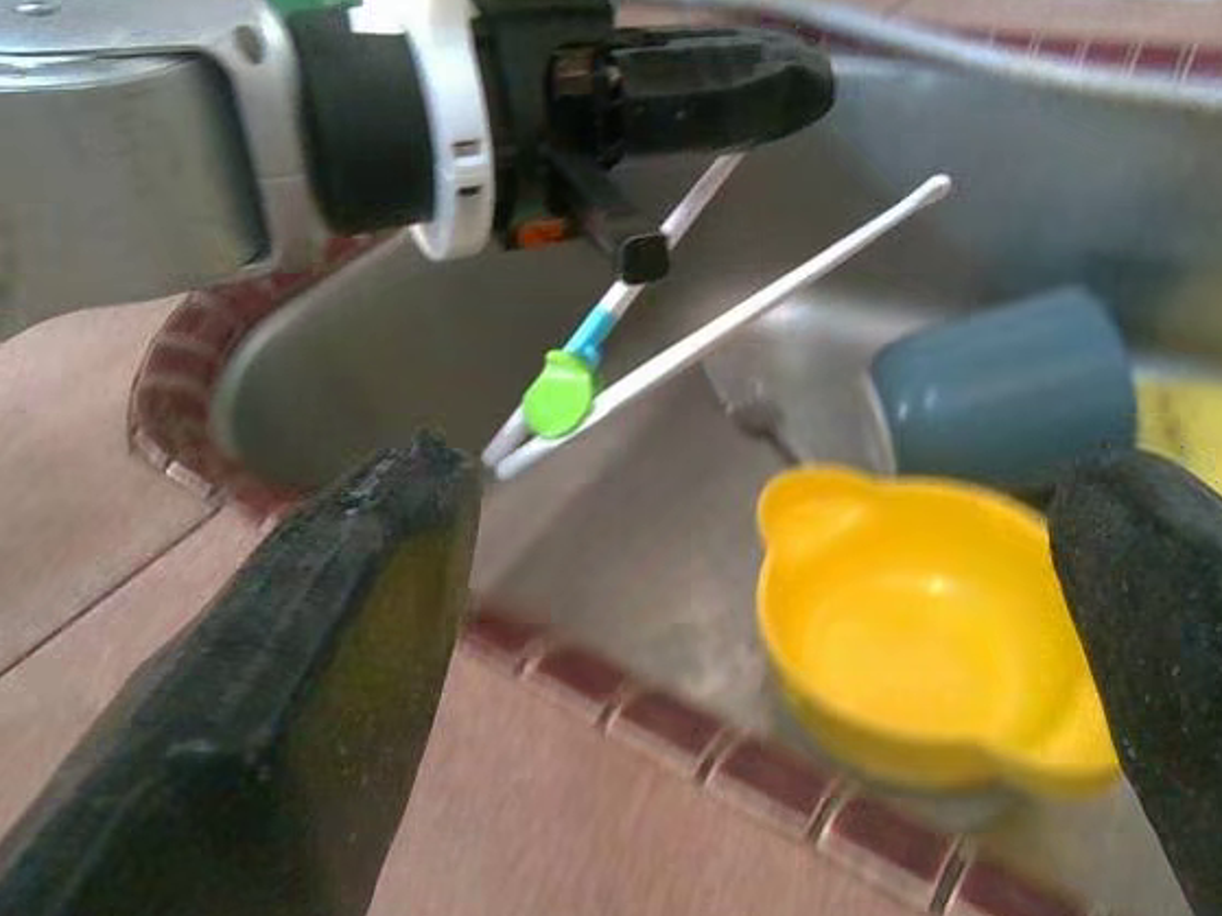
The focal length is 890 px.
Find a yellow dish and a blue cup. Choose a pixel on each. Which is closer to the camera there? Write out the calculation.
Yellow dish: pixel (917, 628), depth ≈ 30.0 cm
Blue cup: pixel (1000, 394), depth ≈ 34.2 cm
Compare the depths: 30.0 < 34.2
Answer: yellow dish
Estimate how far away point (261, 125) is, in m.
0.167
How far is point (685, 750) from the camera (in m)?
0.149
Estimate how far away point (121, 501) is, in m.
0.212
